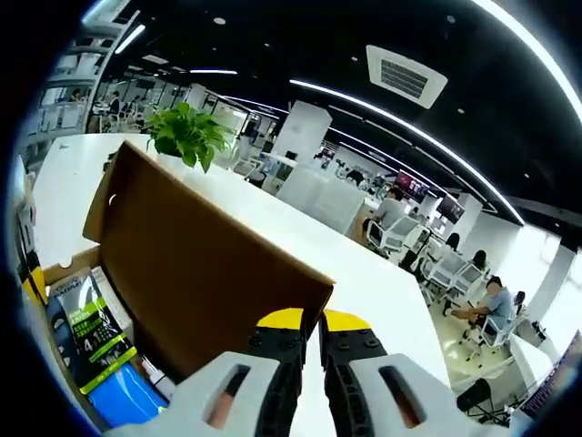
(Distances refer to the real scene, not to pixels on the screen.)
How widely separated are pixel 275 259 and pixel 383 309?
53.8 centimetres

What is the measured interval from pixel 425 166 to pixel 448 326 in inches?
172.54

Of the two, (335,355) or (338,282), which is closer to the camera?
(335,355)

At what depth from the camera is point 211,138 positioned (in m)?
0.584

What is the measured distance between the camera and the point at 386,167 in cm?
491.7

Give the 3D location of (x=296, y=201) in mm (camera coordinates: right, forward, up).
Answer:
(-51, 1087, 117)

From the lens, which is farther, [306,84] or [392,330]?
[306,84]

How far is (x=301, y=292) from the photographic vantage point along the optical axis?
0.395ft

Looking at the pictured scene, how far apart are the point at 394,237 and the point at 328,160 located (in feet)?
11.466

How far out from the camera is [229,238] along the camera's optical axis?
0.453 ft

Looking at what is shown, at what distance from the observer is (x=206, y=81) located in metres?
3.854

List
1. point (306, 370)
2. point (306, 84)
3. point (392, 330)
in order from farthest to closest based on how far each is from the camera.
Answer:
1. point (306, 84)
2. point (392, 330)
3. point (306, 370)

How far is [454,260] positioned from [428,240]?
3.283 feet

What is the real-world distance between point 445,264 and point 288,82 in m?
4.816

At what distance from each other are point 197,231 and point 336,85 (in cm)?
387.0

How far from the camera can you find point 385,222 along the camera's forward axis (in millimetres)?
2527

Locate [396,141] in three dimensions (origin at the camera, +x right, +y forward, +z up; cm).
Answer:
(256.1, 459.9, 226.7)

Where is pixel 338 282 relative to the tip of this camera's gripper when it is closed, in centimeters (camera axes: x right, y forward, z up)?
(9.1, 43.8, -13.2)

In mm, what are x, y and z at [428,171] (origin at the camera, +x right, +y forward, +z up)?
(3703, 4758, 1524)

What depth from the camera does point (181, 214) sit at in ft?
0.482

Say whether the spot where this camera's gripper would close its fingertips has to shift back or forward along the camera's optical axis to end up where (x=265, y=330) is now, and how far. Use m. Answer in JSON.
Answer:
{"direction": "back", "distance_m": 0.047}

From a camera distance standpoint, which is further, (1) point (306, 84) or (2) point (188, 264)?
(1) point (306, 84)

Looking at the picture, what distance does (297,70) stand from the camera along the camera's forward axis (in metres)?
2.834

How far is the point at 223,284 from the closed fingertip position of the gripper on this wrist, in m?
0.078

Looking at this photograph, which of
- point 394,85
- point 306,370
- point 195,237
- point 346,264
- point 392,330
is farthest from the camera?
point 394,85

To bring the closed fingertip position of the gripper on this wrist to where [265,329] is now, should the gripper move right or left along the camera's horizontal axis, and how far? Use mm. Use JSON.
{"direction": "left", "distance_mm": 31}

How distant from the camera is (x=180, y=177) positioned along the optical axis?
62.6 cm
